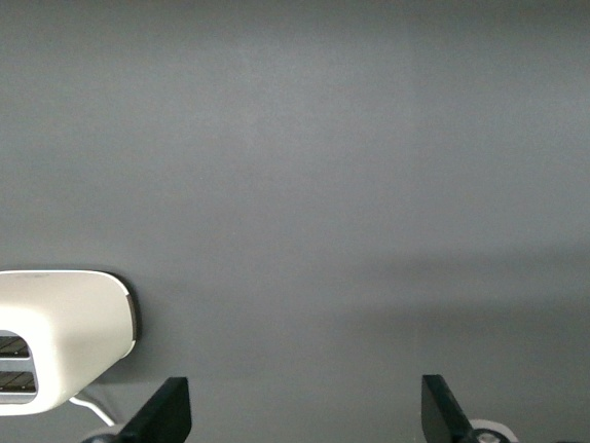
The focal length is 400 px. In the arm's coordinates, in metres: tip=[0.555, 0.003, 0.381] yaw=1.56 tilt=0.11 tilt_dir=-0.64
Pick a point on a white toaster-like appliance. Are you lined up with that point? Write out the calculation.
White toaster-like appliance: pixel (62, 340)
Spot straight below the gripper: (343, 247)
Offset right in the image ≈ -0.305 m
Offset up in the image ≈ -0.078 m
Image right, in the arm's axes = (cos(yaw), sin(yaw)) = (cos(1.56), sin(1.56)) = (0.011, 1.000)
Image up, in the arm's axes = (-sin(yaw), cos(yaw)) = (-1.000, 0.011)
Move = offset right × image right + offset up × image up = -0.305 × (0.011, 1.000) + (-0.078) × (-1.000, 0.011) = (0.075, -0.306) m
New position = tip + move = (0.555, 0.003) + (0.075, -0.306) = (0.630, -0.303) m
Length of the move = √(0.075² + (-0.306)²) = 0.315 m
Lined up (within 0.02 m)? 0.315 ≥ 0.02, so no
